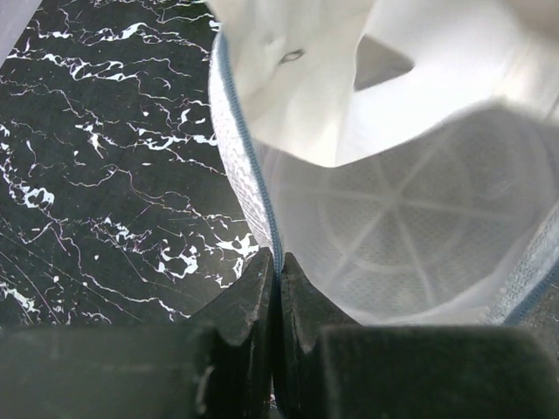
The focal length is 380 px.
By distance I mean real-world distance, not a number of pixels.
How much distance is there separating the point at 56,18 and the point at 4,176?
21.8 centimetres

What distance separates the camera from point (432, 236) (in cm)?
24.2

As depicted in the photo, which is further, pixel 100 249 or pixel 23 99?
pixel 23 99

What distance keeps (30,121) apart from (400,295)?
1.482ft

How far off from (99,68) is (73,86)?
3.7cm

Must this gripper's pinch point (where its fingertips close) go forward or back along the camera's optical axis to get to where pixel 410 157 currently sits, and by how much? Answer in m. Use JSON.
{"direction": "forward", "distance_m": 0.103}

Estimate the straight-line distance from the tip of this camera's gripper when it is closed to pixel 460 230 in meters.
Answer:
0.15

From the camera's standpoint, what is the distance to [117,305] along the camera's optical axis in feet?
1.11

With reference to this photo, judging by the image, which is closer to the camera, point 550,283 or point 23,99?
point 550,283

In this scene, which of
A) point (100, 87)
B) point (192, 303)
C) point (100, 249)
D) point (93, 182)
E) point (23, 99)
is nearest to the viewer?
point (192, 303)

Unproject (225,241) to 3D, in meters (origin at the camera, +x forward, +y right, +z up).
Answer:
(0.328, -0.046, -0.028)

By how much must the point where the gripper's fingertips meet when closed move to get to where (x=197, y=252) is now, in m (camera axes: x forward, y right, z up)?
(0.183, -0.071, -0.018)

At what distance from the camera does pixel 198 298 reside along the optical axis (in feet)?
1.05

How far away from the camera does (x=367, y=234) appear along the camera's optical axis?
0.25 m

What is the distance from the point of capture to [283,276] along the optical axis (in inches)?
4.37

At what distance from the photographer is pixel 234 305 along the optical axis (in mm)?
88

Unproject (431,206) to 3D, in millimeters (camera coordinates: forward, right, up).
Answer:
(246, 99, 2)

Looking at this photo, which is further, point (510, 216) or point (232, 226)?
point (232, 226)

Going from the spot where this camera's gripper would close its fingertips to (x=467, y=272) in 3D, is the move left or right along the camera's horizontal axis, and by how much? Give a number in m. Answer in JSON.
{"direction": "right", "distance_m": 0.117}

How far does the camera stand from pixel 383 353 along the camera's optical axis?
0.103 feet

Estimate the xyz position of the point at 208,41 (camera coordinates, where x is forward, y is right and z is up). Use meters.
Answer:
(0.401, -0.075, 0.178)

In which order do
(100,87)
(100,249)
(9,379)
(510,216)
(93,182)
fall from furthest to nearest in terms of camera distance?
(100,87) > (93,182) > (100,249) > (510,216) > (9,379)

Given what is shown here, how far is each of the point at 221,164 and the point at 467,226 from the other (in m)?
0.21

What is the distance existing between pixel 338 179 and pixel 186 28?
0.28 meters

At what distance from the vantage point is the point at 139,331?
0.03 meters

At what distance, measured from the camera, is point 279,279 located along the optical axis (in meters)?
0.11
